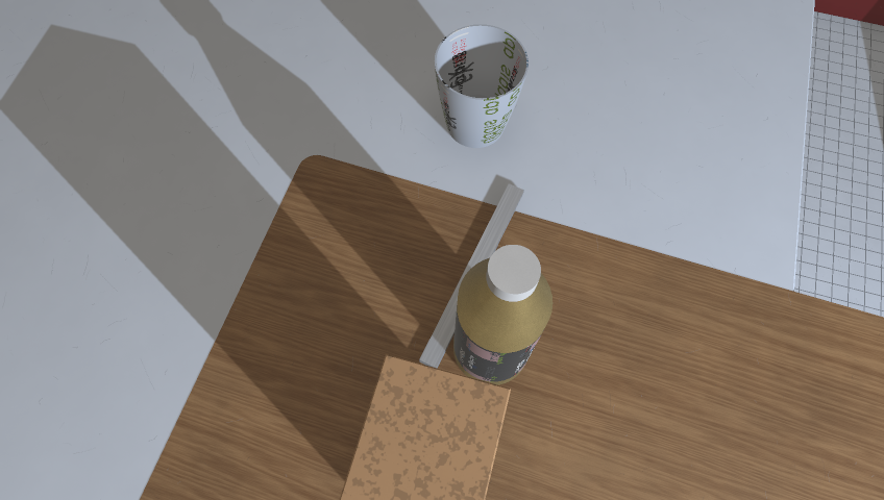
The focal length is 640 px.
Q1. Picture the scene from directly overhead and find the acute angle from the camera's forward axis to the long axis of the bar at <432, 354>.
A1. 25°

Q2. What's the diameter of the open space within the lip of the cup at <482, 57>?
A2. 7.4 cm

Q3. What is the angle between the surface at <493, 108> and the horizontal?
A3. 85°

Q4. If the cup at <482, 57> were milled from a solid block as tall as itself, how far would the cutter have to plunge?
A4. 8.1 cm

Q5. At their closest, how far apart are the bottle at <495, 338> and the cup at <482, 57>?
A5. 14.9 cm

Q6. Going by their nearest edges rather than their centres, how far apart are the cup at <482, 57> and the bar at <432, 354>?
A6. 4.5 cm

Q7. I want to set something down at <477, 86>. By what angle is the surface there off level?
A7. 81°

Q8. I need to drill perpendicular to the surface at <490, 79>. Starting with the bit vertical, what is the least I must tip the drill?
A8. 82°

